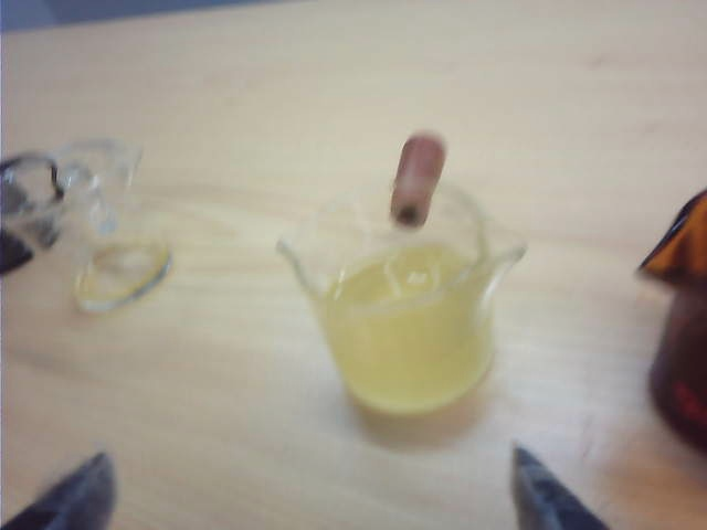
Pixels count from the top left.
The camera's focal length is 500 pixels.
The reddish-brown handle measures 1.5 centimeters across.
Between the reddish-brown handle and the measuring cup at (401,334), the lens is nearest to the measuring cup.
